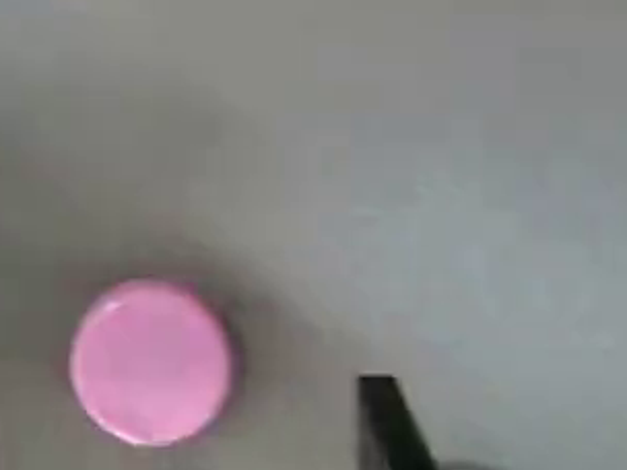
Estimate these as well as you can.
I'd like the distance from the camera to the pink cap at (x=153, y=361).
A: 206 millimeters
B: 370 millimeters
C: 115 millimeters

A: 206 millimeters

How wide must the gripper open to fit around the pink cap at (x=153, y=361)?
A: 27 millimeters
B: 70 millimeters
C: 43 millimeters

C: 43 millimeters

